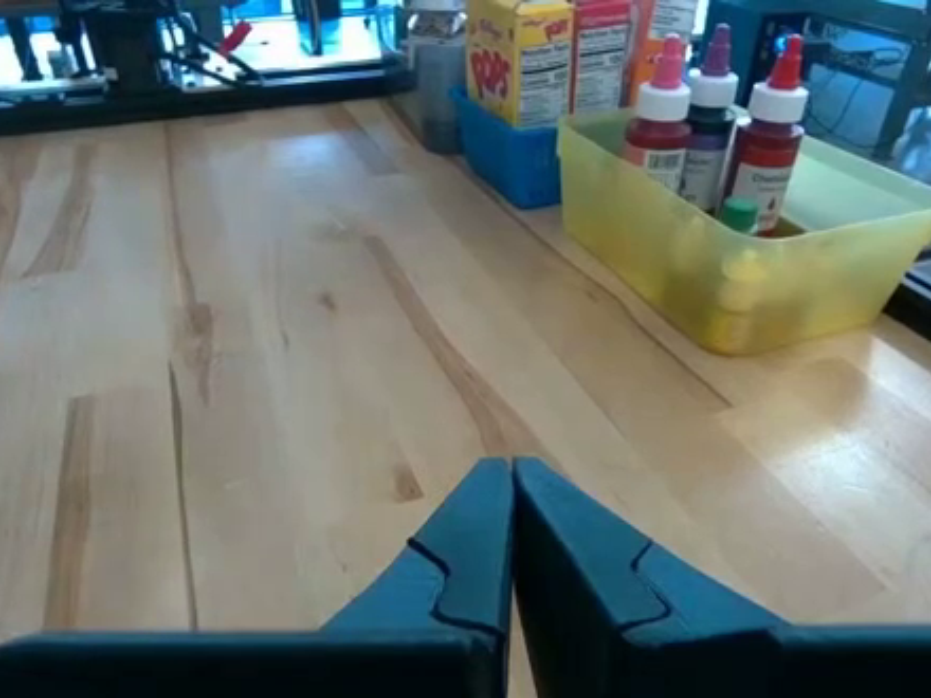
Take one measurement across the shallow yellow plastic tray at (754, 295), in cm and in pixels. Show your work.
Physical size ≈ 18.5 cm
Edges: (564, 218), (910, 265)
Apparent size = √((910 − 564)² + (265 − 218)²) = 349 px
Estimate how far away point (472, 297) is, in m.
0.38
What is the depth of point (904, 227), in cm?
31.3
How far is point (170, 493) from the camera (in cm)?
26.2
